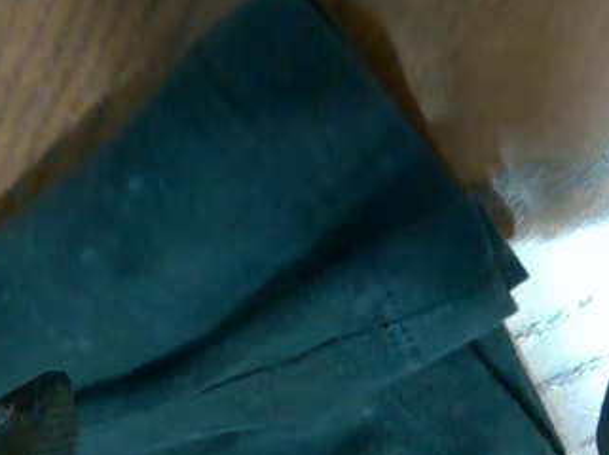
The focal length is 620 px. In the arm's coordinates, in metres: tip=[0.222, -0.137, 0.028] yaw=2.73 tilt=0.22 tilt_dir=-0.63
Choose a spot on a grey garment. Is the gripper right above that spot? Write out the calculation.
Grey garment: at (258, 275)
Spot straight below the gripper: (374, 302)
Error right in the picture ≈ -0.025 m
Error up in the picture ≈ 0.002 m
Picture right, in the arm's axes = (cos(yaw), sin(yaw)) = (cos(2.73), sin(2.73)) = (-0.916, 0.400)
Picture up, in the arm's axes = (-sin(yaw), cos(yaw)) = (-0.400, -0.916)
Move = error right × picture right + error up × picture up = -0.025 × (-0.916, 0.400) + 0.002 × (-0.400, -0.916) = (0.022, -0.012) m
New position = tip + move = (0.222, -0.137) + (0.022, -0.012) = (0.244, -0.149) m
Distance to move = √(0.022² + (-0.012)²) = 0.025 m
Lined up (within 0.02 m)? 0.025 ≥ 0.02, so no
